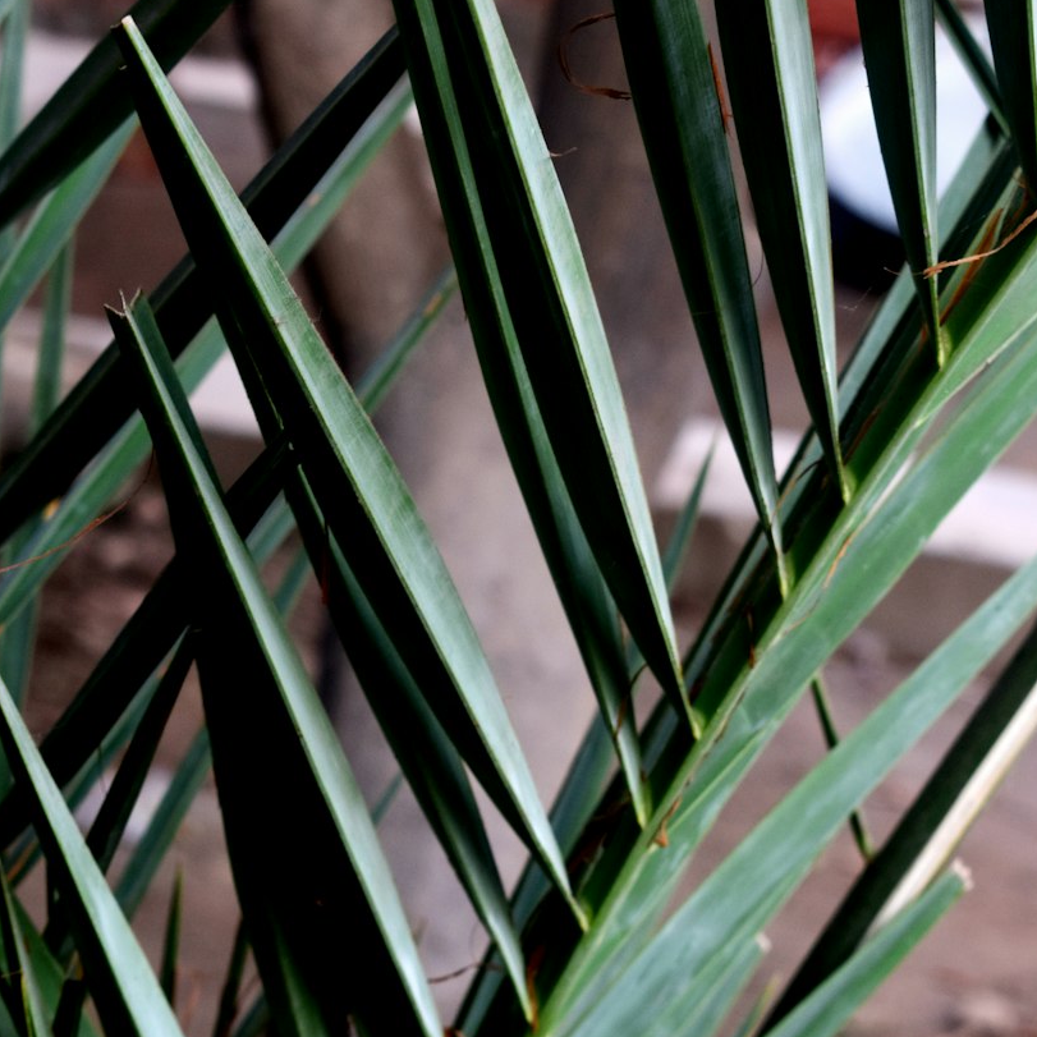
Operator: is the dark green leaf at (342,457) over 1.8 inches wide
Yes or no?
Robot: no
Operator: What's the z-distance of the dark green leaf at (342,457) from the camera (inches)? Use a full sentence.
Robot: The estimated depth of the dark green leaf at (342,457) from the camera is 23 inches.
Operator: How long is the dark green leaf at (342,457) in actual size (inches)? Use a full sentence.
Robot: In the real world, the longest dimension of the dark green leaf at (342,457) is about 9 inches.
